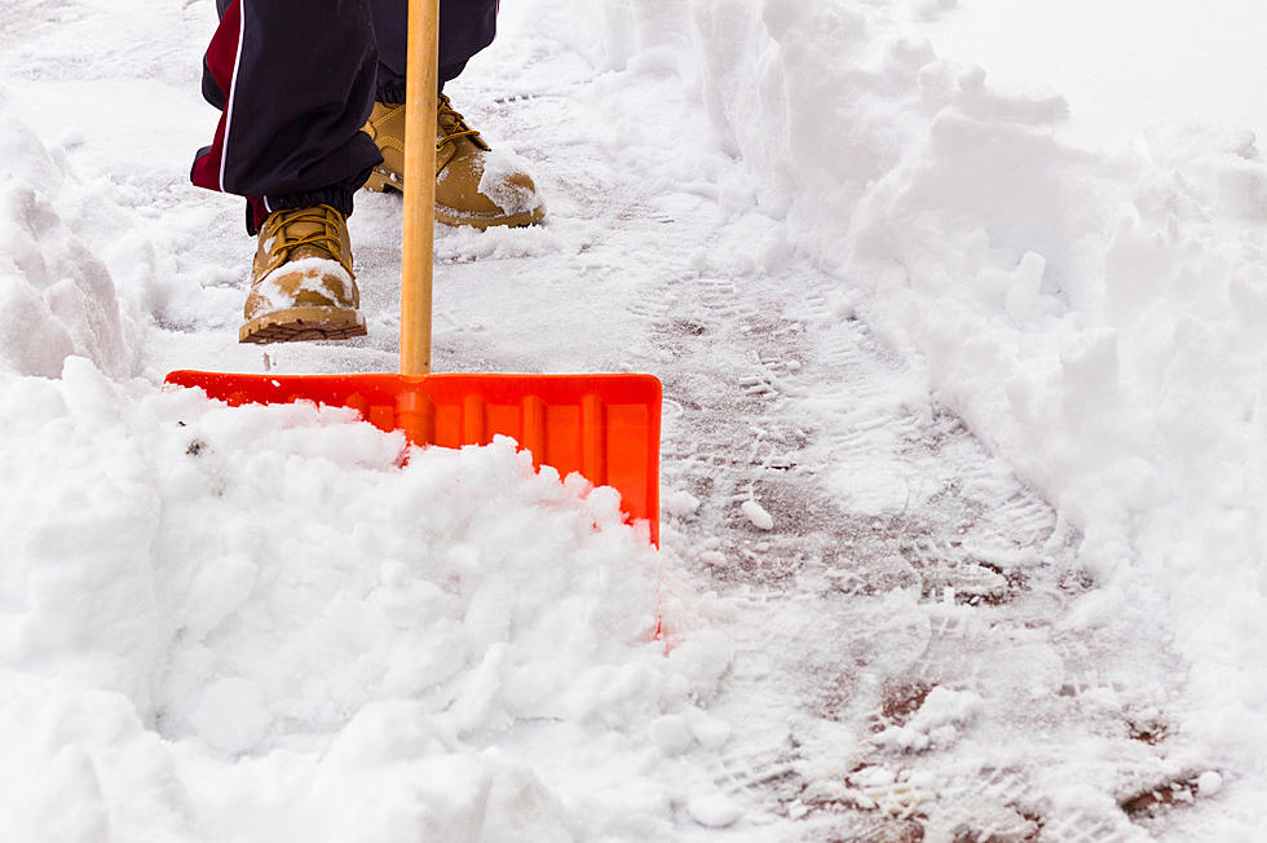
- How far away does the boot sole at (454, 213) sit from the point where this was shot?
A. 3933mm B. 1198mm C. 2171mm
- C.
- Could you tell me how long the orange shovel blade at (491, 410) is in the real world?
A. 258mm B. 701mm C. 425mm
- C.
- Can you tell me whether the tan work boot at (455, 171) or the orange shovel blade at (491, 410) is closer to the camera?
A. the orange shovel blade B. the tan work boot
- A.
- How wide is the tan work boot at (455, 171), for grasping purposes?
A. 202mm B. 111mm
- B.
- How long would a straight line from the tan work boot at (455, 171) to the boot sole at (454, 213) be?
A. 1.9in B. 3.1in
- A.
